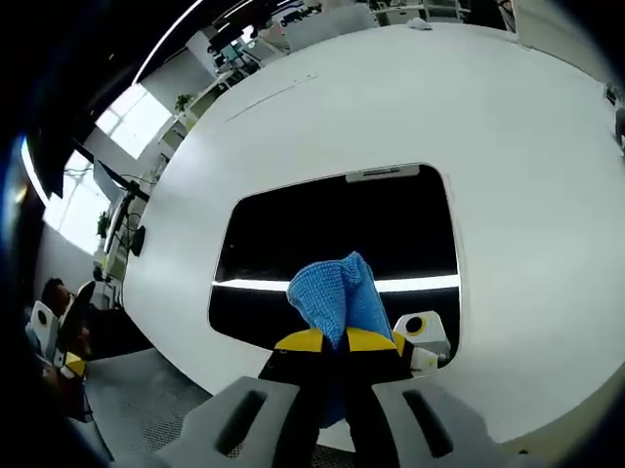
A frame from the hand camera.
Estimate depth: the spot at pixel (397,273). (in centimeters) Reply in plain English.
About 12.9 cm.
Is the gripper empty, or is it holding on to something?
Holding something
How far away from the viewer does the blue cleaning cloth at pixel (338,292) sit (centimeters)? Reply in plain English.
10.1 cm or so.
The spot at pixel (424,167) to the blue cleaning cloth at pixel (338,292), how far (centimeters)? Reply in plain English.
About 12.9 cm, straight-line.
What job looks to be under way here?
It looks like the shiny black surface is being wiped with a cloth.
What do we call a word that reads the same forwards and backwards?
It is called a palindrome.
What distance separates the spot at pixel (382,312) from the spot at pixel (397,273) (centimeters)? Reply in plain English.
~3.5 cm
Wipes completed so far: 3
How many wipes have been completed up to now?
3 wipes
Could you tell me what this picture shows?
A gripper with yellow-tipped jaws holds a blue cloth over a glossy black panel lying on a white table in an office-like room.
